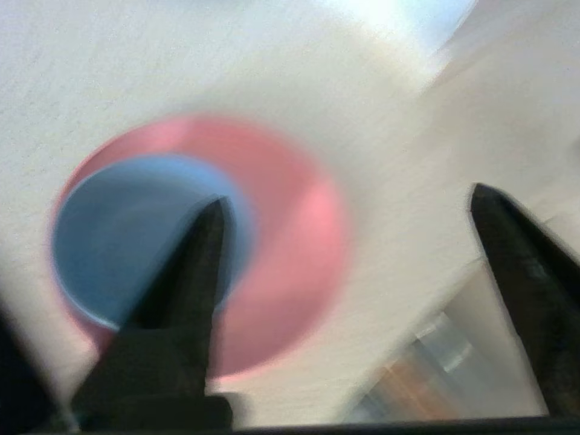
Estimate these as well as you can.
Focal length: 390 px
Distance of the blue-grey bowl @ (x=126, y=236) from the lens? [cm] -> 28.5cm
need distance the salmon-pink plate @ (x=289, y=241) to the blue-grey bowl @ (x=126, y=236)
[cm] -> 11.6cm
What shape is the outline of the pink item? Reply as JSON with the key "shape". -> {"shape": "round"}
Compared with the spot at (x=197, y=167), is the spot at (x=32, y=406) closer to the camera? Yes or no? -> yes
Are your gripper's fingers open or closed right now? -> The gripper's fingers are open, with a wide gap between them.
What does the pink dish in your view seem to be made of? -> It seems to be made of plastic, though the blur makes it hard to be certain.
